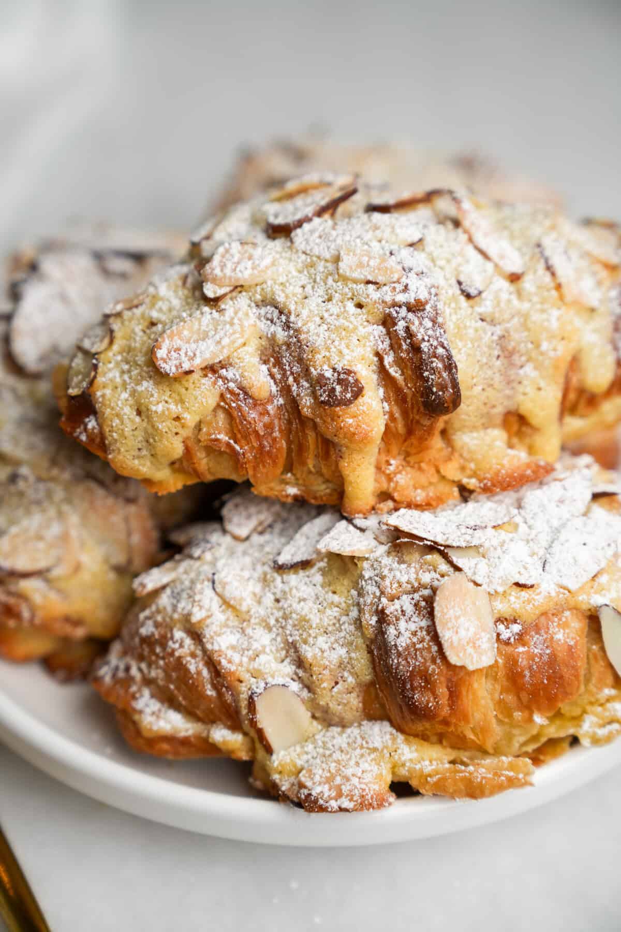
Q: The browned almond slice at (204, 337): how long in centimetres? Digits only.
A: 2.2
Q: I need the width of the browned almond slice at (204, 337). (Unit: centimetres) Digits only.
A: 1.0
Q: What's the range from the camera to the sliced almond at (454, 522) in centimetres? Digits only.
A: 27.0
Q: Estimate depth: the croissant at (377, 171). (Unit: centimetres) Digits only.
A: 37.2
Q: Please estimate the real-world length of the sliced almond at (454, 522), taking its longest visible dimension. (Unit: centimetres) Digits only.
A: 2.6
